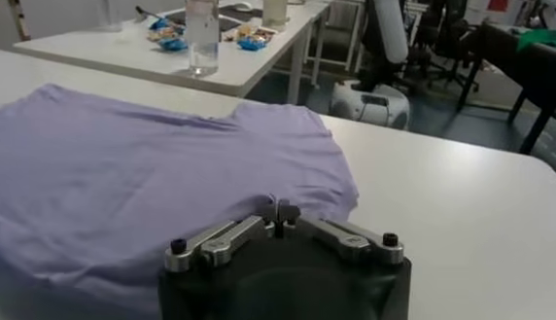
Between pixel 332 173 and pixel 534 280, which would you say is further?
pixel 332 173

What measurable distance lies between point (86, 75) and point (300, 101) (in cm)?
224.6

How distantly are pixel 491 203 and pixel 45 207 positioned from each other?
1.823 ft

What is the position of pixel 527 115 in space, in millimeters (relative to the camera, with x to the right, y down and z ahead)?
(2406, -431, 3026)

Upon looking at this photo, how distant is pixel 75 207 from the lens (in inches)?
13.85

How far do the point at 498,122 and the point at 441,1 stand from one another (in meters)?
1.478

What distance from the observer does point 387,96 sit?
7.444 feet

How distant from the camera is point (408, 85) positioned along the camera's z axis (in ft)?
10.968

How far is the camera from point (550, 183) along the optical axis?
19.71 inches

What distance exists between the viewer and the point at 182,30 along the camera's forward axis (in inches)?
40.81

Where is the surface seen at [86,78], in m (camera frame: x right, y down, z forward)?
(-0.391, -0.166, 0.660)

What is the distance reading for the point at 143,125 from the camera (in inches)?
20.73

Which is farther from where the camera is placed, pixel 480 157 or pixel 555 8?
pixel 555 8

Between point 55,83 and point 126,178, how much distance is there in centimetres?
37.2

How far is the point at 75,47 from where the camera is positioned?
33.17 inches

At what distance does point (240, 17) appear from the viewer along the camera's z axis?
1453 mm

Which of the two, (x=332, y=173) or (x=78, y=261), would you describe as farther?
(x=332, y=173)

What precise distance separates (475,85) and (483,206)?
3552 millimetres

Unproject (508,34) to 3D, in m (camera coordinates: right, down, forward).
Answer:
(1.608, -0.872, 2.188)

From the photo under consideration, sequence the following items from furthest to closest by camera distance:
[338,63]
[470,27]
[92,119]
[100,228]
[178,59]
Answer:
[338,63] → [470,27] → [178,59] → [92,119] → [100,228]

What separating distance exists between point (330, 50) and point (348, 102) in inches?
93.50

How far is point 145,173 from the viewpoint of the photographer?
417 millimetres

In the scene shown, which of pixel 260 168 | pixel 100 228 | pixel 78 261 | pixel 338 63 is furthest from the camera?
pixel 338 63
